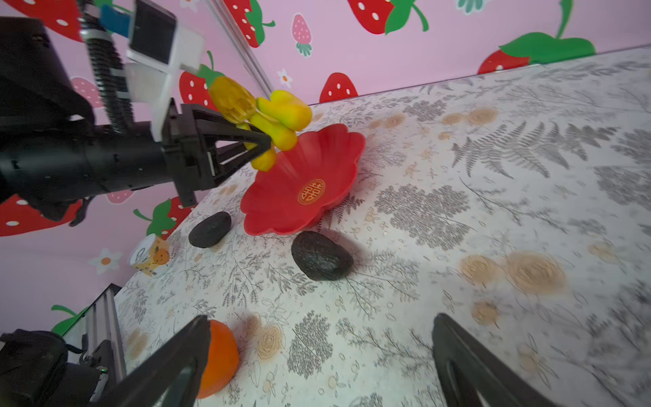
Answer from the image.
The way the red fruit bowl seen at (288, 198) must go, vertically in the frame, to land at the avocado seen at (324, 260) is down.
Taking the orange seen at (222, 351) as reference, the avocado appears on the right side in the photo.
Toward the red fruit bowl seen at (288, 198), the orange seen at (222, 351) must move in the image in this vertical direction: up.
